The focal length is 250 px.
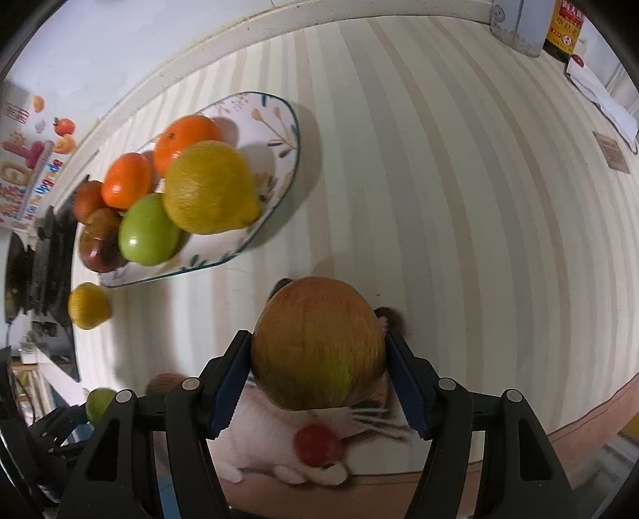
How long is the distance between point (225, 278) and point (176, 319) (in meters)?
0.067

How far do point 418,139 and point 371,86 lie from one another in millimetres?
73

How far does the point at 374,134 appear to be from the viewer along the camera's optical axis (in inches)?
6.48

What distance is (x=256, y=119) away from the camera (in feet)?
0.578

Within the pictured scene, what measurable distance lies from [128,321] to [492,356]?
1.112ft

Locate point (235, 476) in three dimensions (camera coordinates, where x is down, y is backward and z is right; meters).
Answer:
(0.190, -0.160, -0.076)

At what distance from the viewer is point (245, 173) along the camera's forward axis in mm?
138

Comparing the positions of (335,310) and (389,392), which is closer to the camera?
(335,310)

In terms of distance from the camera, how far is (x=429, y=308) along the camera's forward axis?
0.466 feet

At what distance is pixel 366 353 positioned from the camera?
0.092 metres

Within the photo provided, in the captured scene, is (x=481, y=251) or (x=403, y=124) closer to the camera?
(x=481, y=251)

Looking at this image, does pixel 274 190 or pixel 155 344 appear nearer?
pixel 274 190

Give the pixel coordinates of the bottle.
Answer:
[564, 24]

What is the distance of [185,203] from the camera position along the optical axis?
125 millimetres

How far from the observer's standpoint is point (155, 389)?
0.631ft

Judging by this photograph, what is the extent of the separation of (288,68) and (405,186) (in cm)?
18.9

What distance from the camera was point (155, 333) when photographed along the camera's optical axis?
0.649 ft

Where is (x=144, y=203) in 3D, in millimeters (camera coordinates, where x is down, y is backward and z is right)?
(-52, -149, -132)
